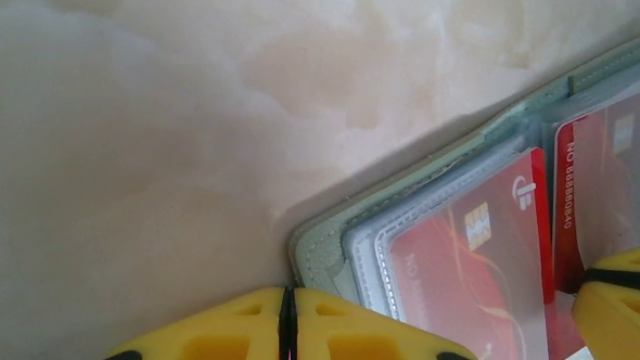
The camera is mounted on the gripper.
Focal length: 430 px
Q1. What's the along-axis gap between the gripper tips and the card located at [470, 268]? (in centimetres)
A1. 1.3

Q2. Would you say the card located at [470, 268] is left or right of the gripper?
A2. right

